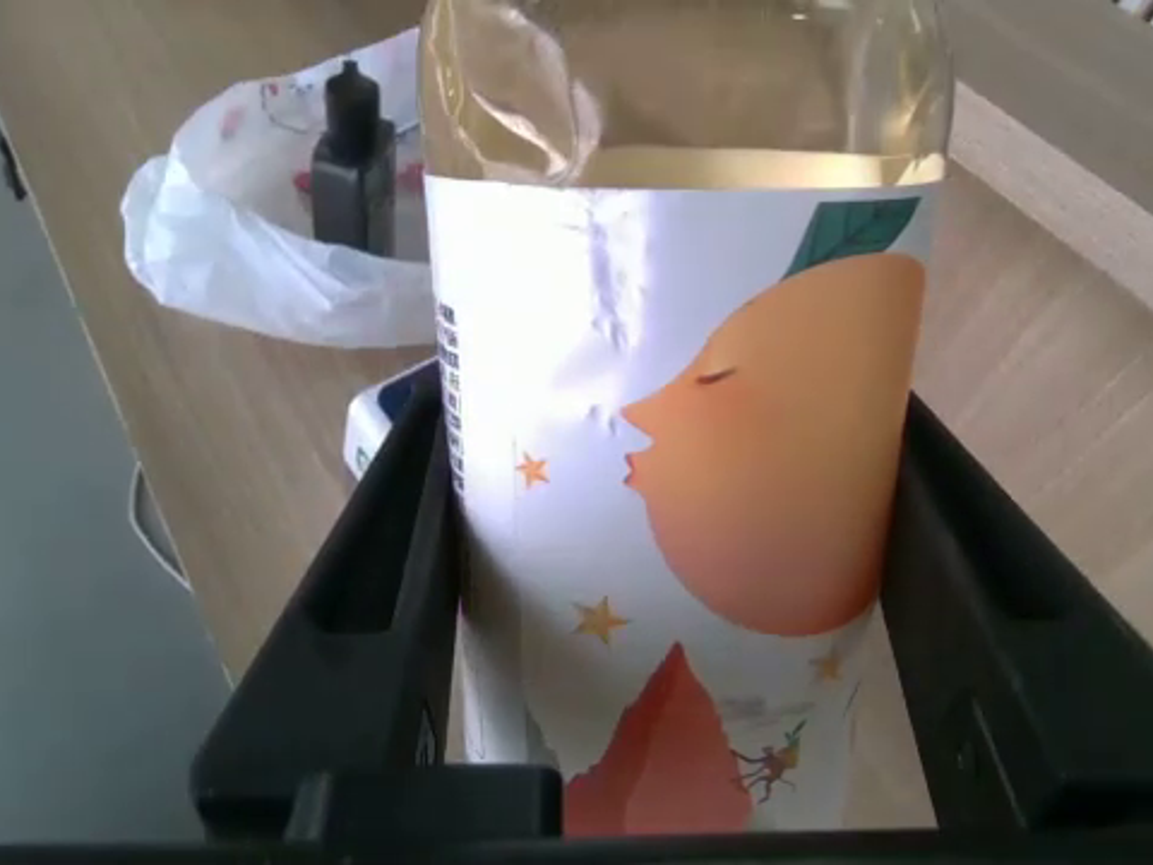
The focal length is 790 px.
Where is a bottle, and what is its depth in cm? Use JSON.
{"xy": [688, 145], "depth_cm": 8.0}
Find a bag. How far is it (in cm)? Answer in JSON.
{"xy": [229, 260], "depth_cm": 44.0}
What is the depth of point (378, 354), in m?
0.504
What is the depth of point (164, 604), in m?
1.056
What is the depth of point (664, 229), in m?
0.079
